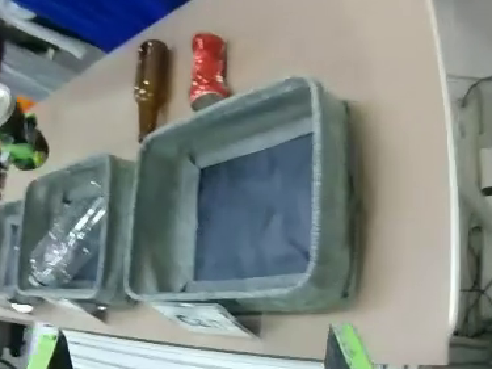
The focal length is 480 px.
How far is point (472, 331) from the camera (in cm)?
107.1
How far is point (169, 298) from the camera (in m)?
0.538
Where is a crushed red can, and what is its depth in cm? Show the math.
Pixel: (209, 88)
Edges: (192, 70), (225, 70)
Size in the image = 225 - 192 = 33 px
Actual size ~ 4.9 cm
Depth = focal length * actual size / size in the image = 480 * 4.9 / 33 = 71.3 cm
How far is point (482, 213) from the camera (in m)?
1.098
